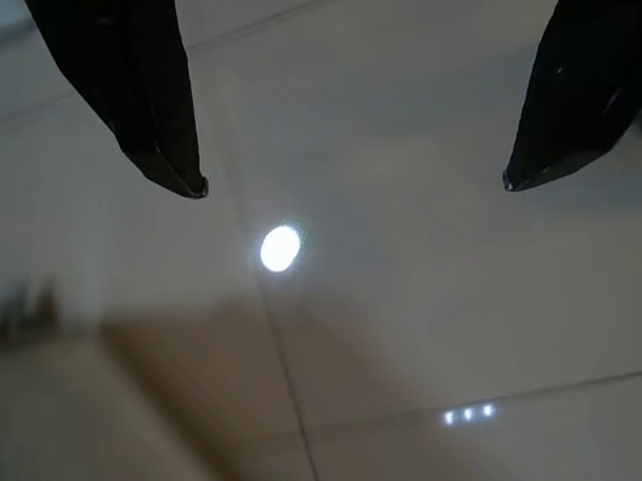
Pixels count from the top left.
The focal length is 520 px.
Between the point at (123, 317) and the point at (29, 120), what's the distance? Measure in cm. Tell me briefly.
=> approx 33.7 cm
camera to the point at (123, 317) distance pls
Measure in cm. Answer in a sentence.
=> The camera is 78.0 cm from the point at (123, 317).
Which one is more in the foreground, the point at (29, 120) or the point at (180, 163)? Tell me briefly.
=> The point at (180, 163), I think.
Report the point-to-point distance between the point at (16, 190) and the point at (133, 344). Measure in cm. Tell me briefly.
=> About 30.0 cm.
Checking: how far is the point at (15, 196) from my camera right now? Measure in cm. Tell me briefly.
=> Approximately 78.8 cm.
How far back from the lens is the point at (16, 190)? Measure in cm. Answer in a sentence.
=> It's 78.6 cm away.
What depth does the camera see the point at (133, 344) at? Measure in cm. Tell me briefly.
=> Roughly 78.4 cm.
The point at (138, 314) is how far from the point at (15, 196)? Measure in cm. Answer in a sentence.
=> They're about 27.0 cm apart.
